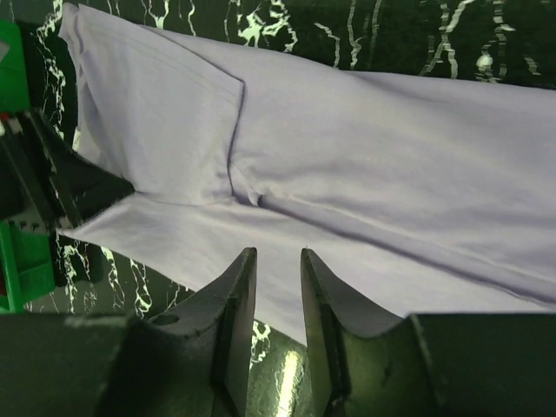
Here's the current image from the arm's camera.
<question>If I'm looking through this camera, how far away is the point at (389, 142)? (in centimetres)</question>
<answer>Around 23.3 centimetres</answer>
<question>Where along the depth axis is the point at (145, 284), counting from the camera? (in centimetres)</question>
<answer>Around 39.0 centimetres</answer>
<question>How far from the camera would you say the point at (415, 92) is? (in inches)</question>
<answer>Around 8.6 inches</answer>
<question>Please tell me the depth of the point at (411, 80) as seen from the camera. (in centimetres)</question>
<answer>Around 21.8 centimetres</answer>
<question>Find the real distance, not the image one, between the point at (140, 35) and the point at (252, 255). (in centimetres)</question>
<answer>Around 26.4 centimetres</answer>
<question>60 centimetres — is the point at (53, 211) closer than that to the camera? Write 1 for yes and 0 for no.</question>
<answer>1</answer>
